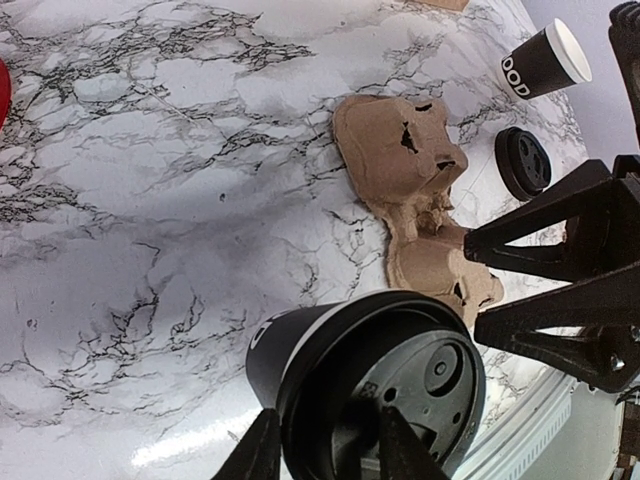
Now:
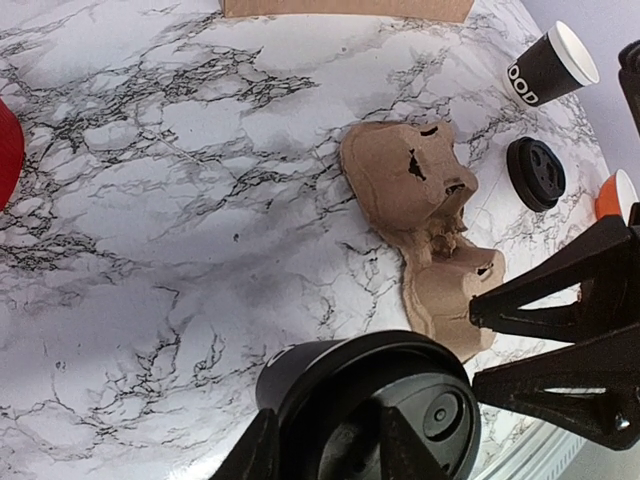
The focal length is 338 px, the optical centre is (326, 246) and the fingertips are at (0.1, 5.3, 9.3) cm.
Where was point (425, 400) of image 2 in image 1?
[423, 358]
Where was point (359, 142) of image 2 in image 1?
[352, 112]
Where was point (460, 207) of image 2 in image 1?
[448, 186]
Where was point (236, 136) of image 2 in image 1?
[229, 96]
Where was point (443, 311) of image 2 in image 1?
[427, 287]
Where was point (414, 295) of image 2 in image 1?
[398, 269]
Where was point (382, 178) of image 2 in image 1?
[373, 149]
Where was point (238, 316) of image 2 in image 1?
[220, 278]
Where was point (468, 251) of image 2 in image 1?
[453, 230]
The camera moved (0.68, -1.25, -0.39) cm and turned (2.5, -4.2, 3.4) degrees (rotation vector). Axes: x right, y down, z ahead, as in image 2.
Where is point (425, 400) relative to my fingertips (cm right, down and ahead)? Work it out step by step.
Same point in image 1: (423, 358)
Lens distortion: too large to triangulate
Depth: about 9.9 cm
Right of the camera: about 3.2 cm
Down from the camera: about 5.0 cm
From the fingertips = (right, down, depth) - fingertips = (3.2, 5.0, 9.9) - (0.1, 5.3, 9.3) = (3.1, -0.3, 0.6) cm
Is that point where the fingertips would close? maybe
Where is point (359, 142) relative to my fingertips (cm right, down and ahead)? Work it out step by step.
Same point in image 1: (352, 112)
Lens distortion: too large to triangulate
Depth: about 23.7 cm
Right of the camera: about 2.4 cm
Down from the camera: about -7.5 cm
From the fingertips = (right, down, depth) - fingertips = (2.4, -7.5, 23.7) - (0.1, 5.3, 9.3) = (2.3, -12.8, 14.4) cm
Is that point where the fingertips would close? no
